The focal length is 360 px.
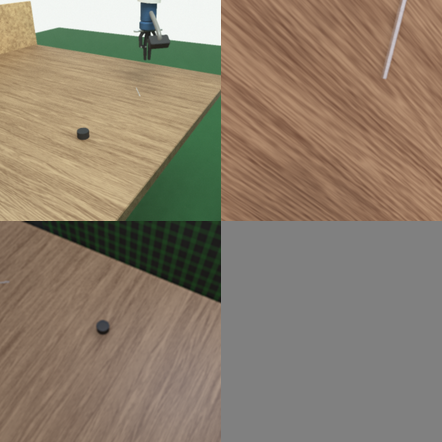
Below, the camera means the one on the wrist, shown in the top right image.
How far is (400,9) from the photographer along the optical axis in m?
0.172

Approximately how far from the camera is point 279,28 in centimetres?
17.5

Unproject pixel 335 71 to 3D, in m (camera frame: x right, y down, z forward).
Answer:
(0.002, -0.020, 0.189)

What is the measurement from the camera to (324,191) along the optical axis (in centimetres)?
23.4

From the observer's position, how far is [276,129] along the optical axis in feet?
0.677

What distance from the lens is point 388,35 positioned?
0.181m

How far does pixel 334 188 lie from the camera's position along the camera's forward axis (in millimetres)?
233

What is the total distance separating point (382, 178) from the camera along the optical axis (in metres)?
0.230

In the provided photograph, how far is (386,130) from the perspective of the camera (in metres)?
0.211

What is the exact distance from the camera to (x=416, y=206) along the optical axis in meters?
0.246
